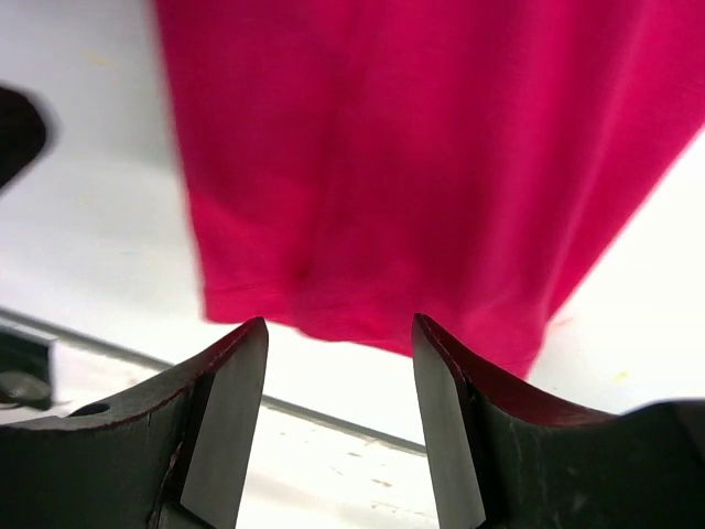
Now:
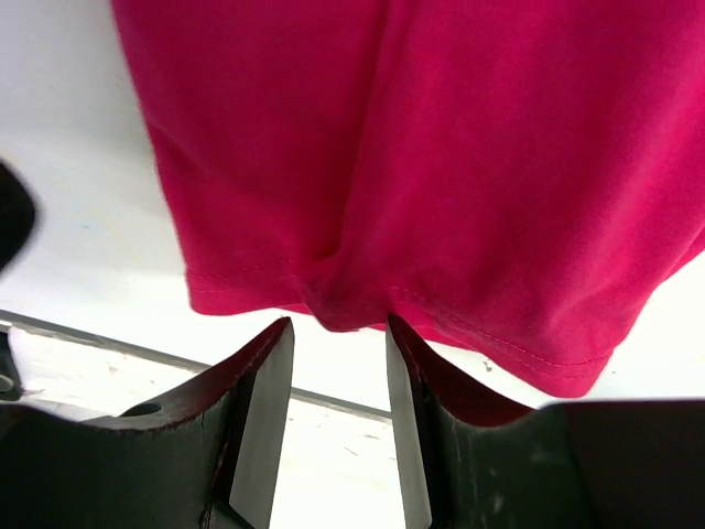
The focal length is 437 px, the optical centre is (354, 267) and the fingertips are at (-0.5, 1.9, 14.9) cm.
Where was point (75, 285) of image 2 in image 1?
[115, 302]
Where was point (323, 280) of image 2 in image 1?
[303, 293]
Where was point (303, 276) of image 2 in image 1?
[288, 290]
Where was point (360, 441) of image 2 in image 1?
[344, 459]
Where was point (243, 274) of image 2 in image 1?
[245, 288]
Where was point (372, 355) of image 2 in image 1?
[350, 369]
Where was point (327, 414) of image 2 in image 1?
[314, 429]
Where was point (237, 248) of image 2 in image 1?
[241, 266]
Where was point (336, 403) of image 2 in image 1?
[321, 418]
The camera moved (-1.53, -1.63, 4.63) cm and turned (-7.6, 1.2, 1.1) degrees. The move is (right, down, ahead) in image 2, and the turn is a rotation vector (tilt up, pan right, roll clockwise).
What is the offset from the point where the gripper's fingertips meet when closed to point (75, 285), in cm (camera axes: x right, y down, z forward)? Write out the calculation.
Same point in image 1: (115, 302)
Lens distortion: small
Corrected for the turn = (115, 302) rotated by (7.6, -1.2, -1.1) degrees = (104, 249)
Disparity in y = 249 - 285 = -36 px
Pixels from centre = 249 - 267 = -18 px
Depth = (focal length * move down - pixels from centre * move ahead) / disparity = (437 * (-1.63) - (-18) * 4.63) / (-36) = (-712.31 - (-83.34)) / (-36) = -628.97 / (-36) = 17.5 cm
Right of the camera = (x - centre x) * depth / focal length = (75 - 354) * 17.5 / 437 = -11.2 cm
Down from the camera = (y - centre y) * depth / focal length = (285 - 267) * 17.5 / 437 = 0.7 cm
Offset = (right, down, depth) - fingertips = (-11.2, 0.7, 17.5) - (-0.5, 1.9, 14.9) = (-10.7, -1.2, 2.6) cm
Would closing now pinch that exact spot? no
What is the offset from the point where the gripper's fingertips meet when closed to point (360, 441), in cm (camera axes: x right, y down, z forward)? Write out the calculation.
Same point in image 1: (344, 459)
Lens distortion: small
Corrected for the turn = (344, 459) rotated by (7.6, -1.2, -1.1) degrees = (338, 394)
Disparity in y = 394 - 441 = -47 px
Pixels from centre = 394 - 267 = 127 px
Depth = (focal length * move down - pixels from centre * move ahead) / disparity = (437 * (-1.63) - 127 * 4.63) / (-47) = (-712.31 - 588.01) / (-47) = -1300.32 / (-47) = 27.7 cm
Right of the camera = (x - centre x) * depth / focal length = (360 - 354) * 27.7 / 437 = 0.4 cm
Down from the camera = (y - centre y) * depth / focal length = (441 - 267) * 27.7 / 437 = 11.0 cm
Offset = (right, down, depth) - fingertips = (0.4, 11.0, 27.7) - (-0.5, 1.9, 14.9) = (0.9, 9.1, 12.8) cm
Would closing now pinch that exact spot? no
